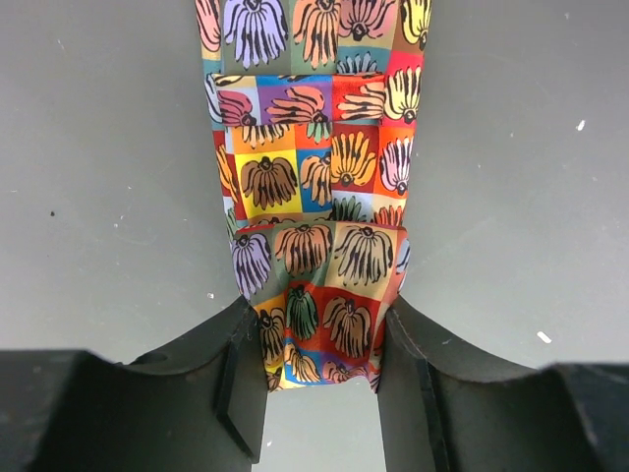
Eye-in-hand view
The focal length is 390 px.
camera depth of the spot at (513, 250) (centimeters): 14.5
camera depth of the spot at (167, 133) (centimeters): 12.8
camera depth of the spot at (200, 373) (centimeters): 6.2
camera depth of the spot at (260, 405) (centimeters): 11.2
camera depth of the spot at (232, 366) (centimeters): 8.0
camera depth of the spot at (334, 19) (centimeters): 10.1
depth to the spot at (142, 324) (centimeters): 16.5
